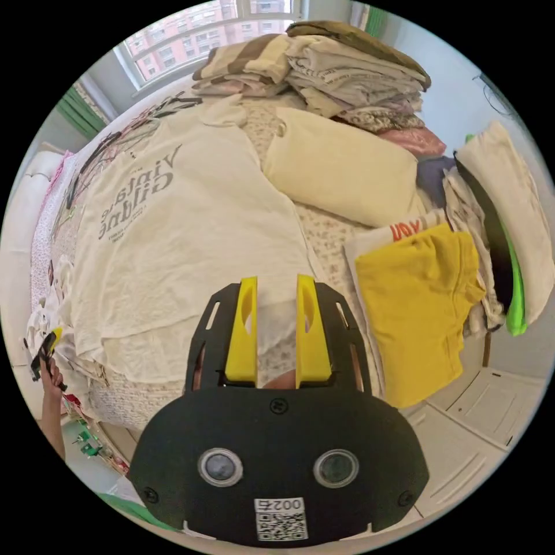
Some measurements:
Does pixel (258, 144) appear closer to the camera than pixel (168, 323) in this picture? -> no
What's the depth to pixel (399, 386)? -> Roughly 0.181 m from the viewpoint.
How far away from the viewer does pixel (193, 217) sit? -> It's about 0.273 m away.
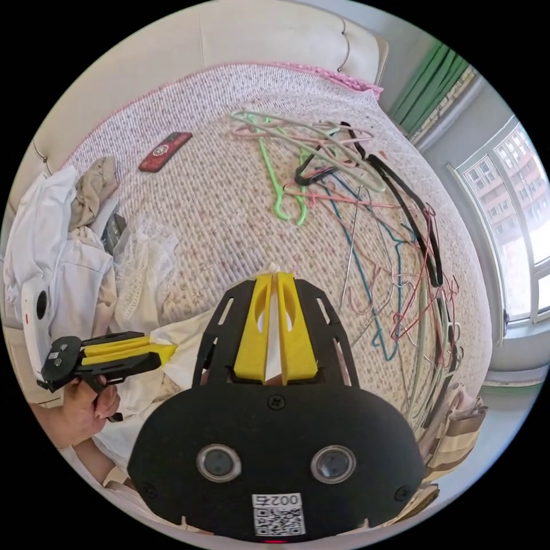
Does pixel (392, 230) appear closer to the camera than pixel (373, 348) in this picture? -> no
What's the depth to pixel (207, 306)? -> Roughly 0.236 m from the viewpoint.
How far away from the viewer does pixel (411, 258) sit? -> It's about 0.311 m away.
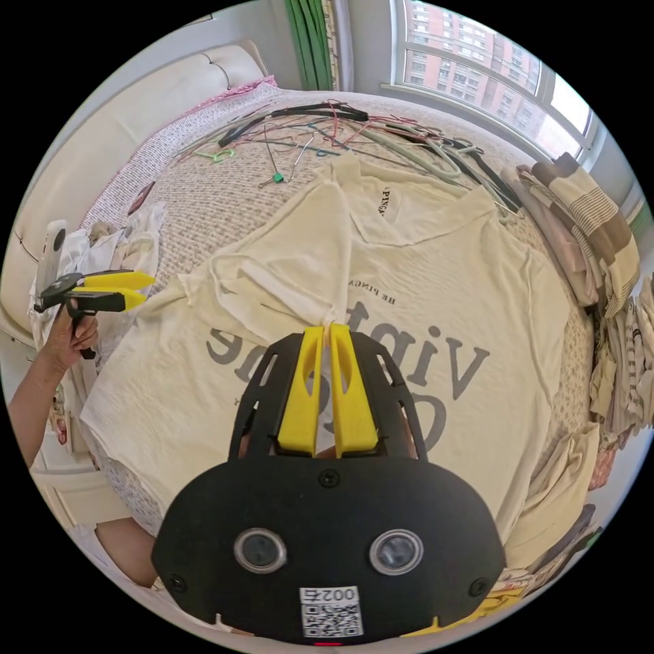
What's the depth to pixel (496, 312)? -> Roughly 0.200 m from the viewpoint.
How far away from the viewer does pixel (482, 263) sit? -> It's about 0.218 m away.
